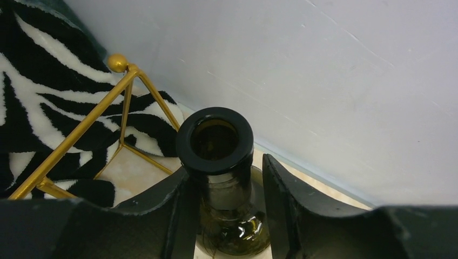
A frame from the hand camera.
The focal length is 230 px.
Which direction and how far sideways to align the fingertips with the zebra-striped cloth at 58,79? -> That's 8.0 inches left.
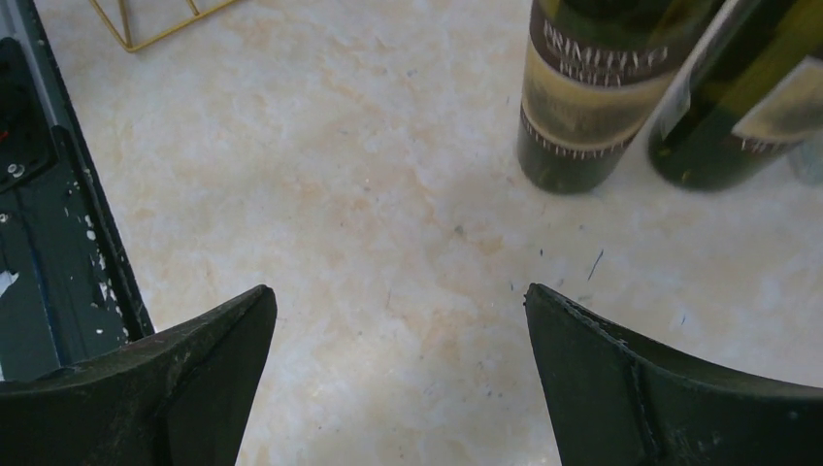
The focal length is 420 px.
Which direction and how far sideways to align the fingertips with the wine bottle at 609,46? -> That's 3.2 inches right.
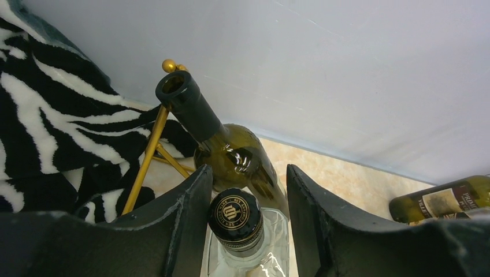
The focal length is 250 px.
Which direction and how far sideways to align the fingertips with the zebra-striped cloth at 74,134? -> That's 7.8 inches left.
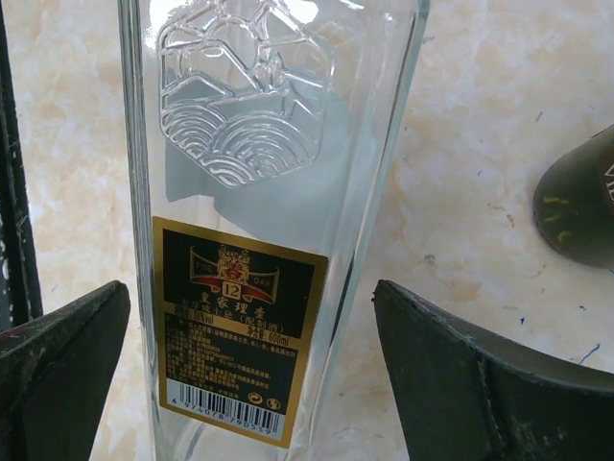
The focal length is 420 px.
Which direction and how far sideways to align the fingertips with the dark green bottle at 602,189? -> That's 6.3 inches right.
